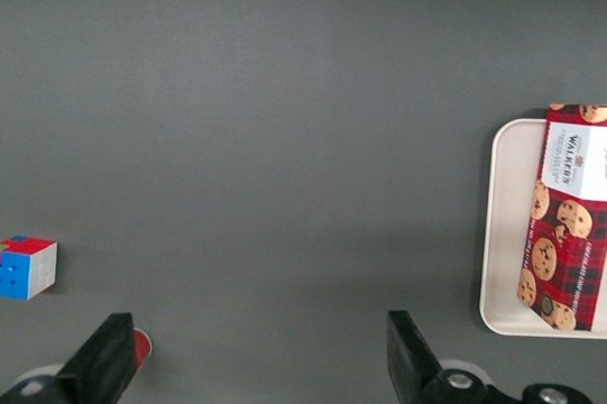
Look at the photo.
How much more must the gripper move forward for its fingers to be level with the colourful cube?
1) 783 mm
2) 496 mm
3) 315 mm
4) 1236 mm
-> 3
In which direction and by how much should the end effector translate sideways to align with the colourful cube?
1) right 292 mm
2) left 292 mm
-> 2
